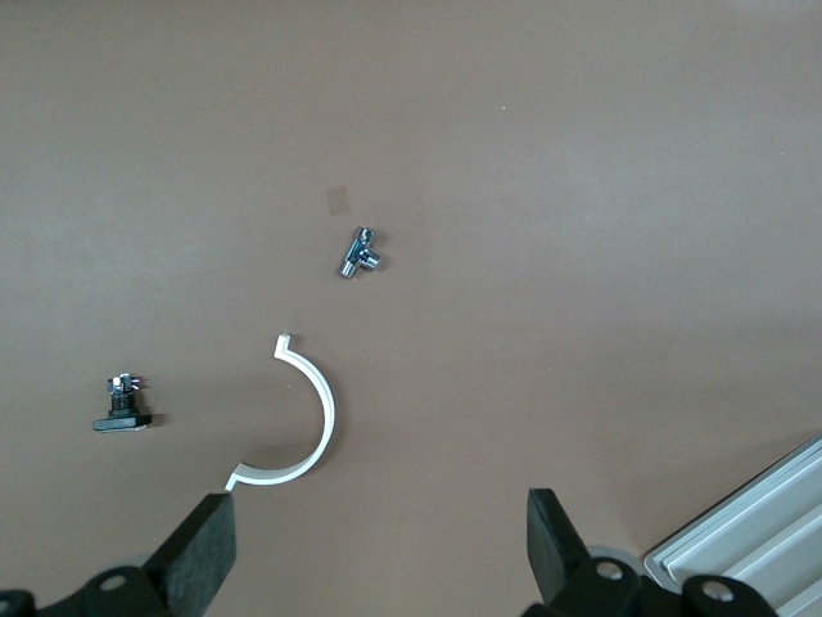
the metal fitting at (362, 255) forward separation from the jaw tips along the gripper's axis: 41 cm.
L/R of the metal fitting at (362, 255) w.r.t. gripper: Left.
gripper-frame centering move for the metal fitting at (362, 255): 5 cm left, then 9 cm up.
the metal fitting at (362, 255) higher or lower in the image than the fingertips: Higher.
